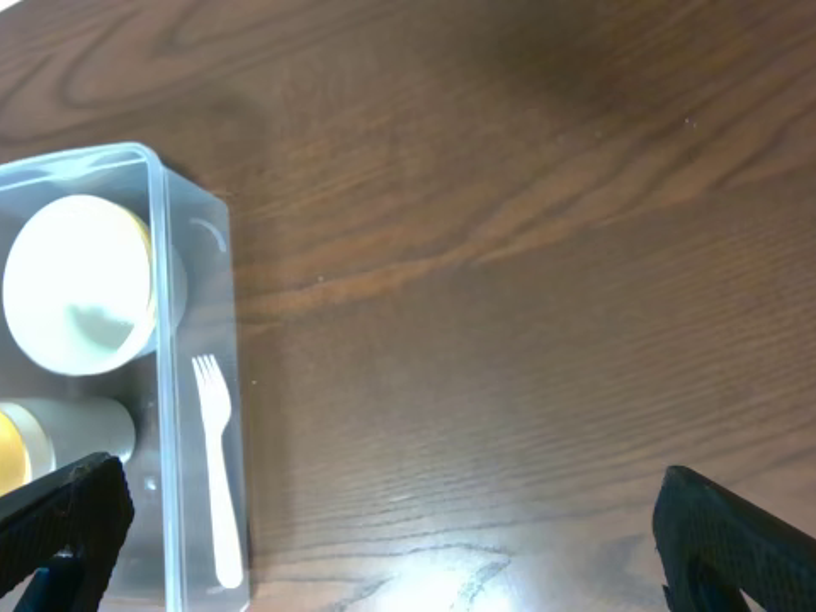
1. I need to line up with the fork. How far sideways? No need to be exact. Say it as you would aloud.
one hundred sixteen millimetres to the left
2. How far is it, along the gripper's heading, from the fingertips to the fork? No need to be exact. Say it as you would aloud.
two hundred thirty-four millimetres
